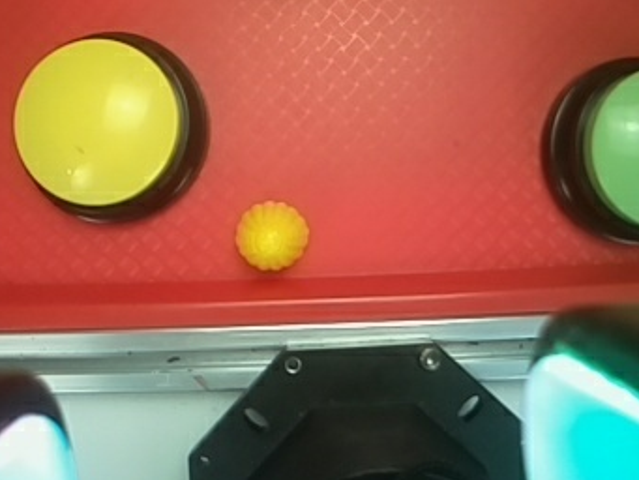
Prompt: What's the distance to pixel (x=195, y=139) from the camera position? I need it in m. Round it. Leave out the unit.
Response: 0.27

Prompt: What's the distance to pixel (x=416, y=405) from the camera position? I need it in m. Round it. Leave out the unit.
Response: 0.26

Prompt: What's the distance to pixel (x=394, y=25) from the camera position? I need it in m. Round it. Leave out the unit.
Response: 0.29

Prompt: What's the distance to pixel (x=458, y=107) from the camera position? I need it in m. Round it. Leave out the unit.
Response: 0.29

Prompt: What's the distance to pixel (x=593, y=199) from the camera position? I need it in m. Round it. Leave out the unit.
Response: 0.27

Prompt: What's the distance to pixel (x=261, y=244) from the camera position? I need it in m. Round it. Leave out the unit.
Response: 0.25

